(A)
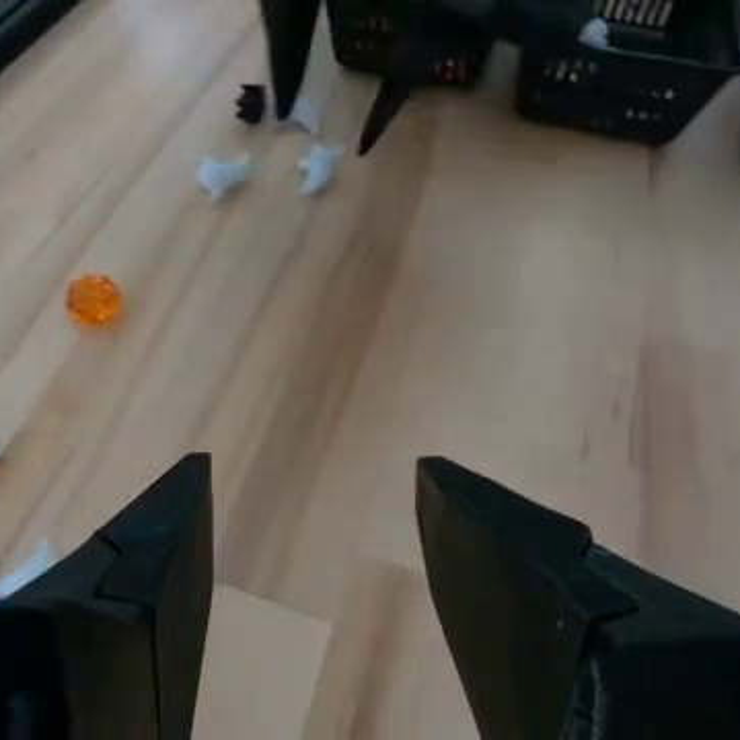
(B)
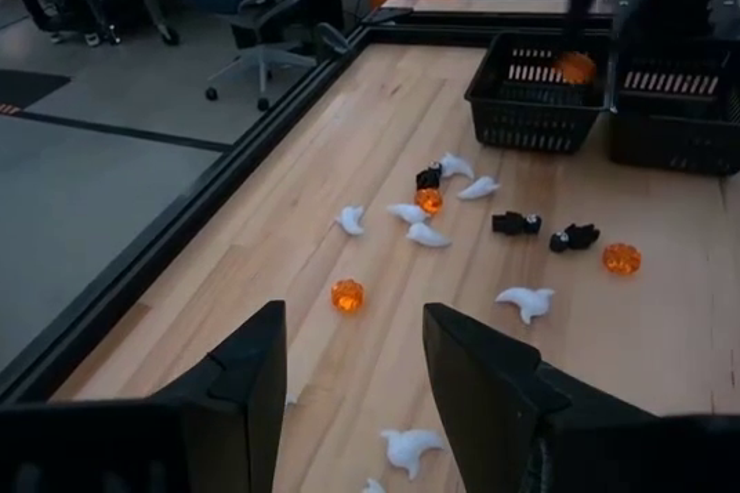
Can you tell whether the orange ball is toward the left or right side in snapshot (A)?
Left.

